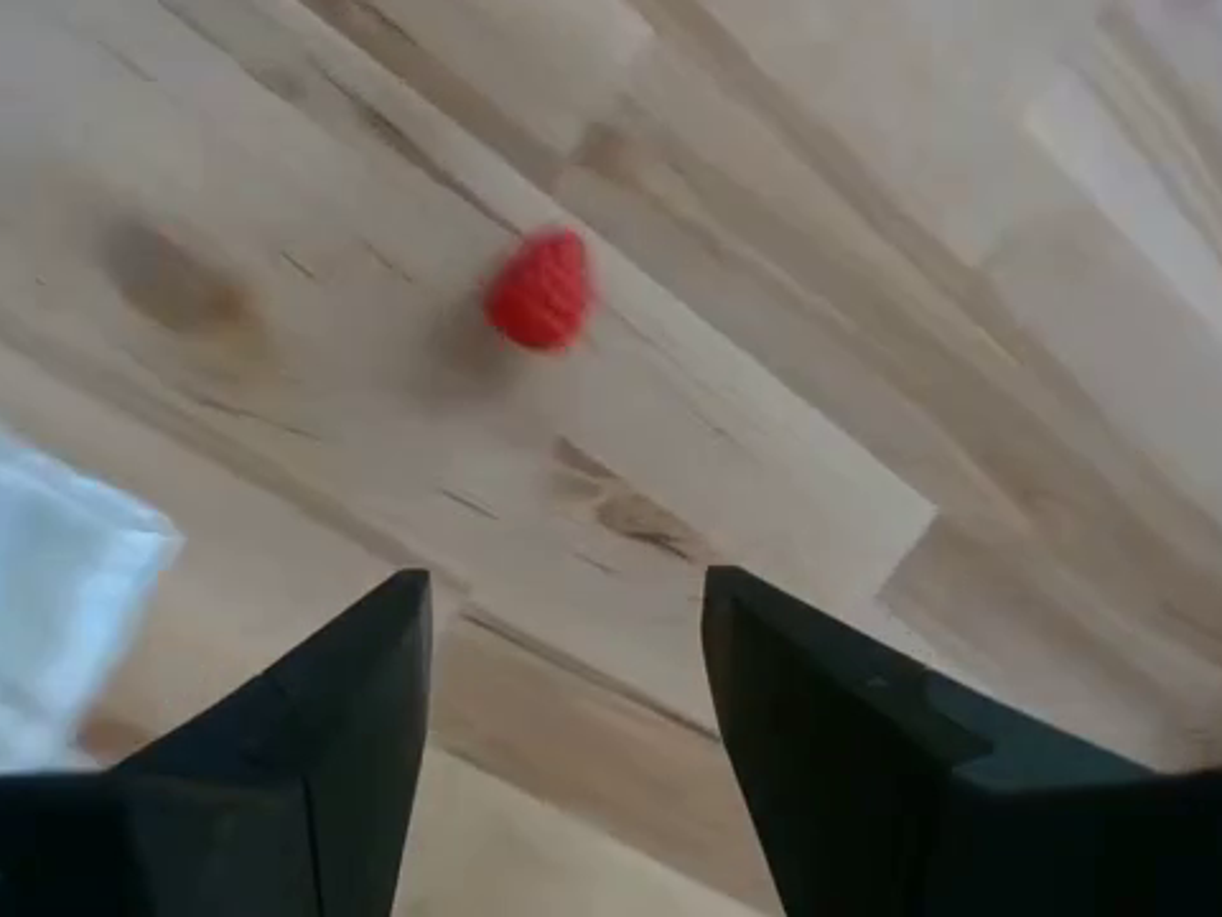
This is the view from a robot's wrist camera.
(1) Estimate the distance between the camera and the red berry @ column 538, row 304. (in m) Return JSON.
Solution: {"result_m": 0.180}
(2) is the red berry @ column 538, row 304 over 0.06 metres wide
Return JSON.
Solution: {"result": false}
